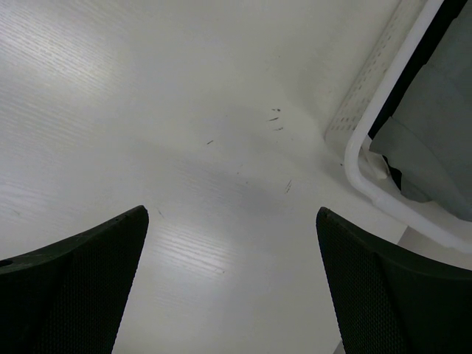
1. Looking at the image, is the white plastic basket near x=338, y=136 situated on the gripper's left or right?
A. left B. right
B. right
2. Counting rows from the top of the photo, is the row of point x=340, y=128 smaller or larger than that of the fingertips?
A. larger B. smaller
B. smaller
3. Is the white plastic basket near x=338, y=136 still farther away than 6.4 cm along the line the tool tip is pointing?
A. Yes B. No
A. Yes
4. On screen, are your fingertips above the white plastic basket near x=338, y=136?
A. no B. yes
A. no
